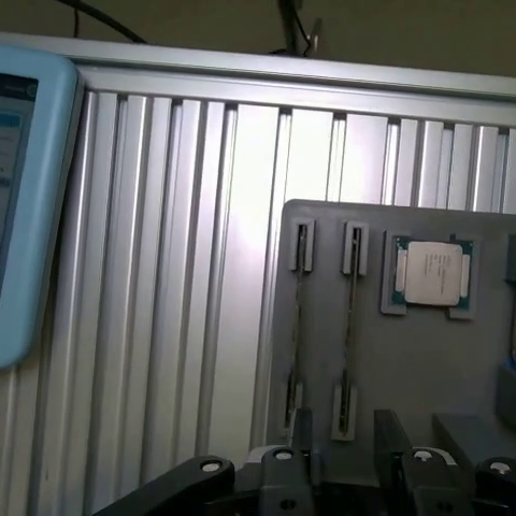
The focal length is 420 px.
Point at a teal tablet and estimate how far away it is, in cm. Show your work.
Location: (24, 91)
Edges: (25, 49), (25, 354)
Apparent span = 354 - 49 = 305 px
Physical span ≈ 20.1 cm
Depth = focal length × physical span / apparent span = 420 × 20.1 / 305 = 27.7 cm
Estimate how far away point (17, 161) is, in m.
0.278
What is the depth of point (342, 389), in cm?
28.6
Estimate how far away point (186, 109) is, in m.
0.310
